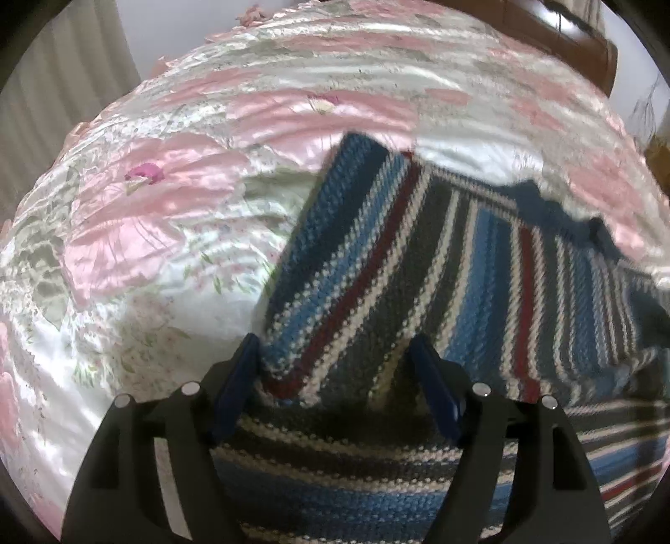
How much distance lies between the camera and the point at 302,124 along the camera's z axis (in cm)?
21.3

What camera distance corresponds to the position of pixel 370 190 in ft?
0.529

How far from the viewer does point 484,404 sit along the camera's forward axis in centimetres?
6.4

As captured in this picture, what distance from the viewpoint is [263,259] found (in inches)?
5.80

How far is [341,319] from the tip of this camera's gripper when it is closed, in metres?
0.016

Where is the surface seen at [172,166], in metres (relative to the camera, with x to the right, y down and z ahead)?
(-0.148, -0.101, 0.184)

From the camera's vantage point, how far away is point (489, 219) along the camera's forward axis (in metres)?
0.171

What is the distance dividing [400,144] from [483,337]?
17.1cm

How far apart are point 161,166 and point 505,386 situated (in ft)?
1.021

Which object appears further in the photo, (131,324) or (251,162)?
(251,162)

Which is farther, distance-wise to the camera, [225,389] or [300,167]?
[300,167]

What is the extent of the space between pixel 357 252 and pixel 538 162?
0.938 ft

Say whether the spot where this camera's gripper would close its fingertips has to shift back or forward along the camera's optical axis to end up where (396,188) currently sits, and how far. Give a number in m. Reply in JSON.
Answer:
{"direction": "forward", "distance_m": 0.037}

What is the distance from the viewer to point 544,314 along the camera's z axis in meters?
0.133

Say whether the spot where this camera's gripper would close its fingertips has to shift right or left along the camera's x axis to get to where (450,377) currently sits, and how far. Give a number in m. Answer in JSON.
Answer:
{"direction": "right", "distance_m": 0.042}

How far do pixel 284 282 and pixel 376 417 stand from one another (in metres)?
0.081

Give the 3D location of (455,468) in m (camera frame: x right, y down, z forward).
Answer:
(0.060, 0.096, 0.092)

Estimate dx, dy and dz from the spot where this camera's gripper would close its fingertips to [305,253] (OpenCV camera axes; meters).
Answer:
(-0.016, -0.047, 0.007)

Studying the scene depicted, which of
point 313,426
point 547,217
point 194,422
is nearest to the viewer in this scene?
point 194,422

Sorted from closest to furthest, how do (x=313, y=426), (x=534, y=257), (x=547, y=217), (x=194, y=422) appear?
1. (x=194, y=422)
2. (x=313, y=426)
3. (x=534, y=257)
4. (x=547, y=217)

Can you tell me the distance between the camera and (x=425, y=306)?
0.132m

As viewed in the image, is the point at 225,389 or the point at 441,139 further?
the point at 441,139

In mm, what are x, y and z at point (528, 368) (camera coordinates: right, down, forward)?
(114, 54, 115)

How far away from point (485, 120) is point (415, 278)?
0.293 metres

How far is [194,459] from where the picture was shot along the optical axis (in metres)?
0.045

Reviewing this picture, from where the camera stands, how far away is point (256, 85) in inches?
10.48

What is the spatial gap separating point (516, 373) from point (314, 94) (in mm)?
326
